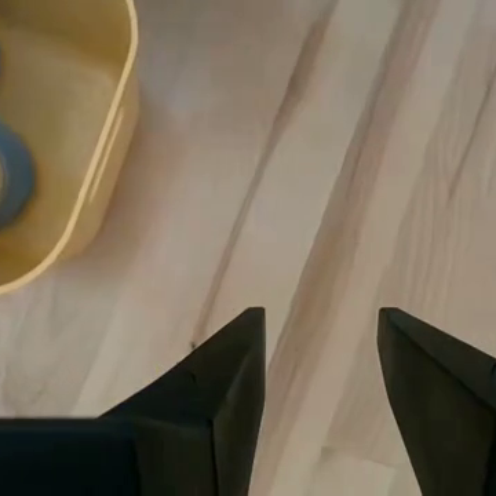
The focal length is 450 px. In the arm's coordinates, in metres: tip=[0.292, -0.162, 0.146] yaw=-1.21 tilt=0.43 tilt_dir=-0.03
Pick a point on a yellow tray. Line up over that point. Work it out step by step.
Yellow tray: pixel (64, 95)
Where the gripper would land: (254, 298)
Error right in the image ≈ -0.107 m
Error up in the image ≈ 0.114 m
Image right, in the arm's axes = (cos(yaw), sin(yaw)) = (cos(-1.21), sin(-1.21)) = (0.353, -0.936)
Image up, in the arm's axes = (-sin(yaw), cos(yaw)) = (0.936, 0.353)
Move = error right * image right + error up * image up = -0.107 * (0.353, -0.936) + 0.114 * (0.936, 0.353) = (0.069, 0.140) m
Goal = tip + move = (0.292, -0.162) + (0.069, 0.140) = (0.361, -0.022) m
Distance to move = sqrt(0.069^2 + 0.140^2) = 0.156 m
Already lined up (within 0.02 m)? 0.156 >= 0.02, so no
